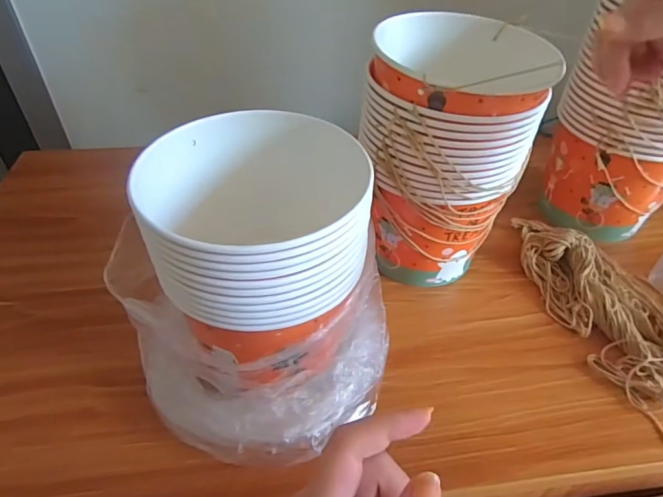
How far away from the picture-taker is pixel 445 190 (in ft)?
1.318

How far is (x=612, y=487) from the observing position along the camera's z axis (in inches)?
20.01

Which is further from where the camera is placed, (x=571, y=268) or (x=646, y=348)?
(x=571, y=268)

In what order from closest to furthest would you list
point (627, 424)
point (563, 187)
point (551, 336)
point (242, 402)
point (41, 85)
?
point (242, 402) < point (627, 424) < point (551, 336) < point (563, 187) < point (41, 85)

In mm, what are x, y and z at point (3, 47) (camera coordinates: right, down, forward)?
(-562, -344, 774)

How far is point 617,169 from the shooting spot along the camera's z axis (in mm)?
498

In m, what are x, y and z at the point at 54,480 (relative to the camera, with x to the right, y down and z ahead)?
(-0.242, 0.203, 0.395)

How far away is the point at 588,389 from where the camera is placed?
1.407 ft

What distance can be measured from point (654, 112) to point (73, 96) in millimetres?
943

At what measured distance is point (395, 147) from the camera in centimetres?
39.4

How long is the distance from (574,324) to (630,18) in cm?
30.8

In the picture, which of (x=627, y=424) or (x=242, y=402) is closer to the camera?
(x=242, y=402)

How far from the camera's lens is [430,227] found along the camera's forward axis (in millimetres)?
445

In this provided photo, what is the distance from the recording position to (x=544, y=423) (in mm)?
404

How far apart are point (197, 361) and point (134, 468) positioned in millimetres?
145

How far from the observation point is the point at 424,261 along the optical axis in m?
0.486

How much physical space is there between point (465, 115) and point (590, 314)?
267mm

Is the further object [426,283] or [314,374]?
[426,283]

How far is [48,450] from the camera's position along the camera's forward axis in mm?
411

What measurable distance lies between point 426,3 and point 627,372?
0.602 m

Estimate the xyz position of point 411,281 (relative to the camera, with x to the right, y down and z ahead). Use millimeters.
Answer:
(91, 38, 515)

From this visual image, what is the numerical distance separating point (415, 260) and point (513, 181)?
126 mm

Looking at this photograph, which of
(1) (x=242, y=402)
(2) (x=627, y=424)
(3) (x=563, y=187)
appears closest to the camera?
(1) (x=242, y=402)
